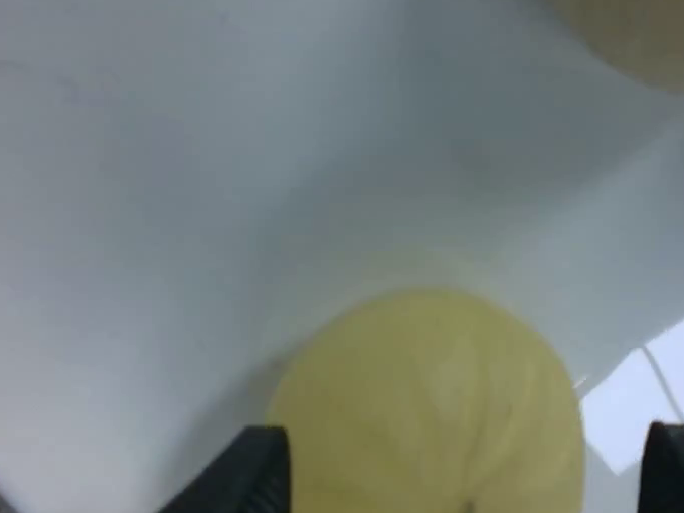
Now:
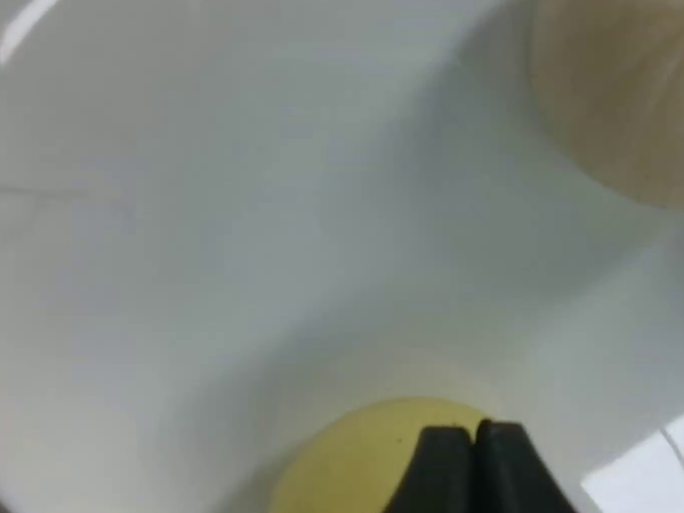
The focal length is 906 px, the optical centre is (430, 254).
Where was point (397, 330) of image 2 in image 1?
[376, 231]
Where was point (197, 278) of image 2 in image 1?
[151, 166]
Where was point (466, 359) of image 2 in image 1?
[451, 265]
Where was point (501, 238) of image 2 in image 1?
[492, 131]
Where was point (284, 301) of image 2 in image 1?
[249, 195]
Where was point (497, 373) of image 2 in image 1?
[485, 281]
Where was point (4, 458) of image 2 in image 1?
out of view
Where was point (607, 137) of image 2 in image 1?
[618, 5]
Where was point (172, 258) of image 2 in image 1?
[121, 142]
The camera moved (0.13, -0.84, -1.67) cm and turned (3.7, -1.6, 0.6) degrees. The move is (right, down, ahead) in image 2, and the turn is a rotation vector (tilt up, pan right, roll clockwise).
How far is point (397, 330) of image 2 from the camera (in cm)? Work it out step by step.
In image 1: (376, 231)
Lens distortion: small
With the camera's turn undone = (376, 231) rotated by (-3.7, 1.6, -0.6) degrees = (401, 290)
Disparity in y = 290 - 330 = -40 px
Pixels from centre = 290 - 254 = 36 px
Depth = (focal length * move down - pixels from centre * move ahead) / disparity = (906 * (-0.84) - 36 * (-1.67)) / (-40) = (-761.04 - (-60.12)) / (-40) = -700.92 / (-40) = 17.5 cm
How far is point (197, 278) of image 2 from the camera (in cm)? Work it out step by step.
In image 1: (151, 166)
Lens distortion: small
With the camera's turn undone = (151, 166) rotated by (-3.7, 1.6, -0.6) degrees = (179, 228)
Disparity in y = 228 - 278 = -50 px
Pixels from centre = 228 - 254 = -26 px
Depth = (focal length * move down - pixels from centre * move ahead) / disparity = (906 * (-0.84) - (-26) * (-1.67)) / (-50) = (-761.04 - 43.42) / (-50) = -804.46 / (-50) = 16.1 cm
